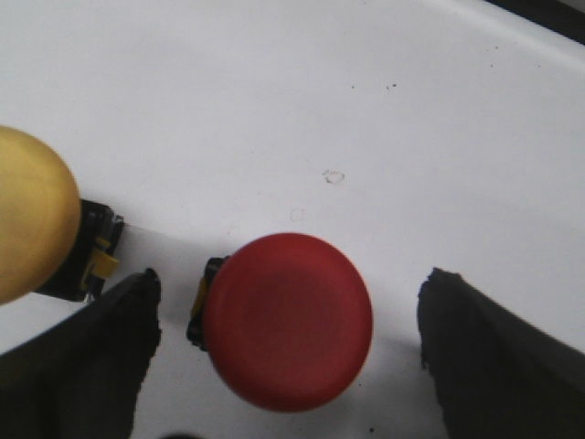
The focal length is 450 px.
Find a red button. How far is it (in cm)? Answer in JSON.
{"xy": [288, 332], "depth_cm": 9.8}
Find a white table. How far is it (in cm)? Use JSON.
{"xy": [275, 110], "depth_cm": 19.3}
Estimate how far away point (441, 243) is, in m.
0.195
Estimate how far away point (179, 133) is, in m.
0.181
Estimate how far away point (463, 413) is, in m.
0.094
